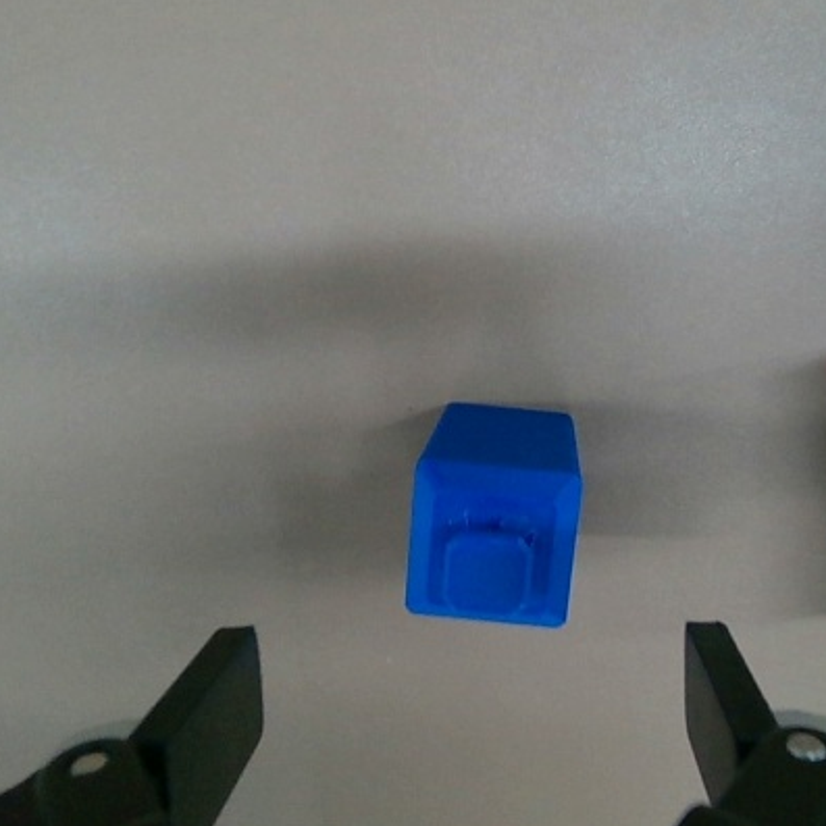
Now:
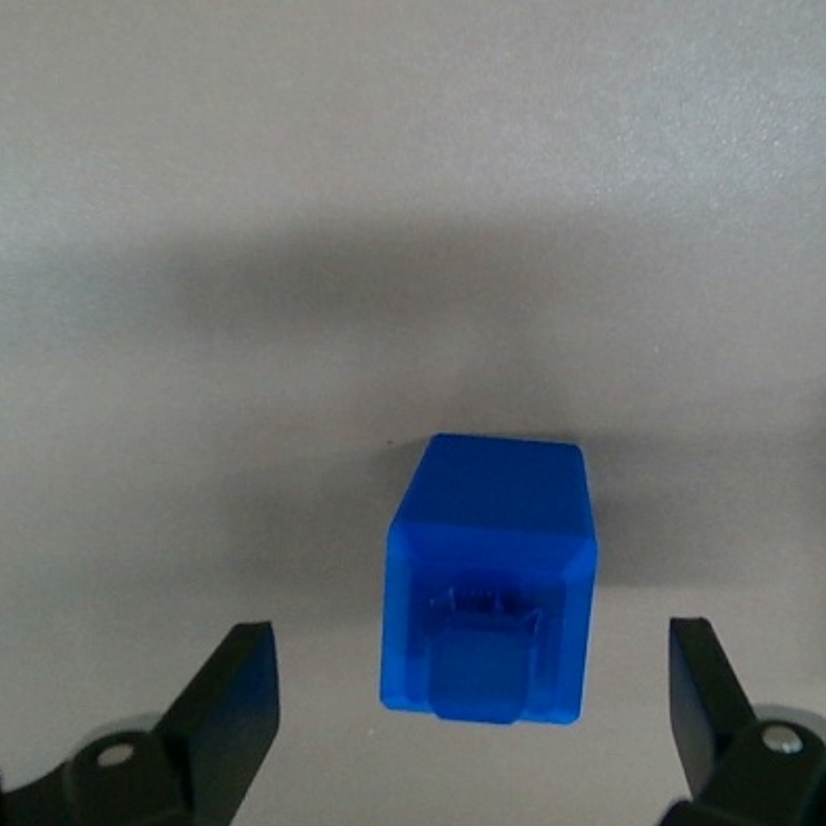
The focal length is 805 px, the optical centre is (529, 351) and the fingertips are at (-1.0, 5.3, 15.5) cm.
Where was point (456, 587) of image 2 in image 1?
[470, 511]
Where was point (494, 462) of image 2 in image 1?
[499, 424]
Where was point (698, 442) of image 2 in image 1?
[670, 412]
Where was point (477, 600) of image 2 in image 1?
[486, 522]
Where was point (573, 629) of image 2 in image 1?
[561, 547]
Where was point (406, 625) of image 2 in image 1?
[429, 541]
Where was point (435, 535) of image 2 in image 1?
[453, 471]
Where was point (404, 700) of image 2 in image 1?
[426, 604]
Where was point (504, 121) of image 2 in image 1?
[512, 142]
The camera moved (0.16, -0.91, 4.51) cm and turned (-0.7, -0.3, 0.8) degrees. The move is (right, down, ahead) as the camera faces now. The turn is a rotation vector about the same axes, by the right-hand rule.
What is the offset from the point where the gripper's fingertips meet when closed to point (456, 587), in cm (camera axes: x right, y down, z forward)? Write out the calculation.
In image 1: (470, 511)
Lens distortion: small
Corrected for the turn = (470, 511) rotated by (0.7, 0.3, -0.8) degrees = (477, 502)
Shift in y = 502 - 587 = -85 px
Pixels from centre = 502 - 351 = 151 px
Depth = (focal length * move down - pixels from centre * move ahead) / shift = (805 * (-0.91) - 151 * 4.51) / (-85) = (-732.55 - 681.01) / (-85) = -1413.56 / (-85) = 16.6 cm
Right of the camera = (x - centre x) * depth / focal length = (456 - 529) * 16.6 / 805 = -1.5 cm
Down from the camera = (y - centre y) * depth / focal length = (587 - 351) * 16.6 / 805 = 4.9 cm
From the fingertips = (right, down, depth) - fingertips = (-1.5, 4.9, 16.6) - (-1.0, 5.3, 15.5) = (-0.5, -0.4, 1.1) cm
If I closed now, would that point be between the fingertips? maybe
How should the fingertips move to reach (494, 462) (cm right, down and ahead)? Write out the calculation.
In image 1: (499, 424)
Lens distortion: small
Corrected for the turn = (499, 424) rotated by (0.7, 0.3, -0.8) degrees = (504, 414)
Shift in y = 414 - 462 = -48 px
Pixels from centre = 414 - 351 = 63 px
Depth = (focal length * move down - pixels from centre * move ahead) / shift = (805 * (-0.91) - 63 * 4.51) / (-48) = (-732.55 - 284.13) / (-48) = -1016.68 / (-48) = 21.2 cm
Right of the camera = (x - centre x) * depth / focal length = (494 - 529) * 21.2 / 805 = -0.9 cm
Down from the camera = (y - centre y) * depth / focal length = (462 - 351) * 21.2 / 805 = 2.9 cm
From the fingertips = (right, down, depth) - fingertips = (-0.9, 2.9, 21.2) - (-1.0, 5.3, 15.5) = (0.1, -2.4, 5.7) cm
If I closed now, would that point be between the fingertips? no
